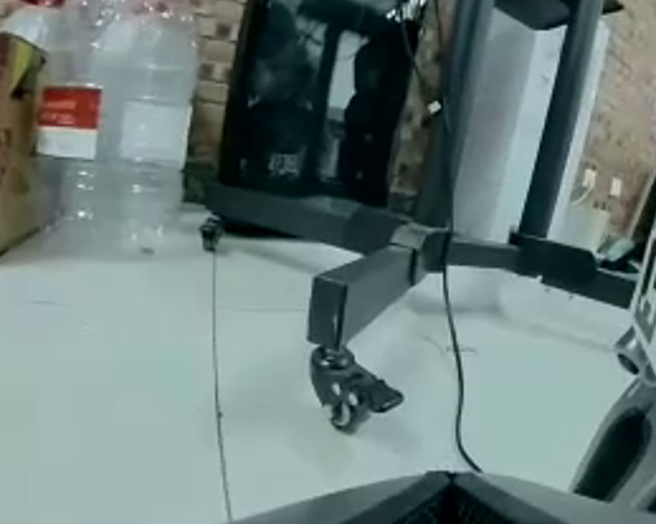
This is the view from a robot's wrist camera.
In this photo, of pixel (497, 112) and pixel (272, 368), the one closer to the camera is pixel (272, 368).
distance from pixel (132, 99) to pixel (168, 299) is roughly 35.7 cm
Pixel (168, 299) appears at a camera distance of 48.5 cm.
The segment joining pixel (611, 358) and pixel (497, 112) has a length of 87.7 cm.
Between pixel (310, 120) and pixel (132, 99), the one more in the foreground is pixel (132, 99).
Looking through the camera, pixel (611, 358) is about 45.7 cm away.
Pixel (439, 416) is at a depth of 30.8 cm.
